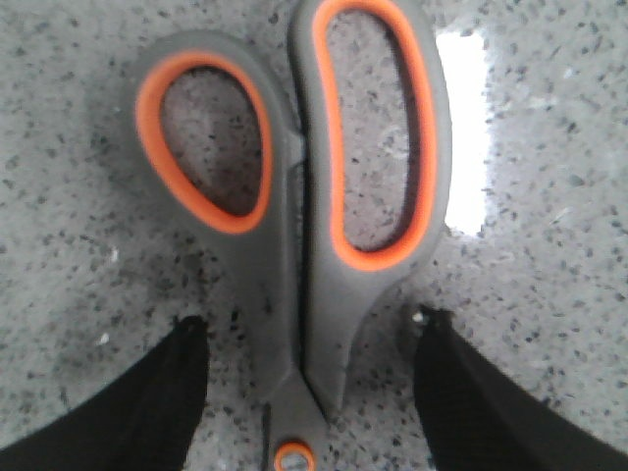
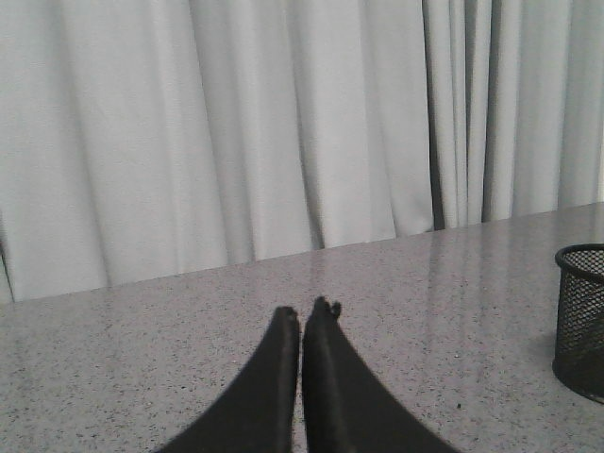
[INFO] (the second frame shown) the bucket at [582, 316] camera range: 13.5 in
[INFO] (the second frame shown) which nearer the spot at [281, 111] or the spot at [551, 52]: the spot at [281, 111]
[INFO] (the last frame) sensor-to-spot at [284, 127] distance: 26.0 in
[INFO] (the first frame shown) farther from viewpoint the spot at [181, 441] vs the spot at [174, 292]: the spot at [174, 292]
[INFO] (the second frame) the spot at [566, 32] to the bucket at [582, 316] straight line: 26.1 in
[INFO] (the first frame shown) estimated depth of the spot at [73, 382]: 5.4 in
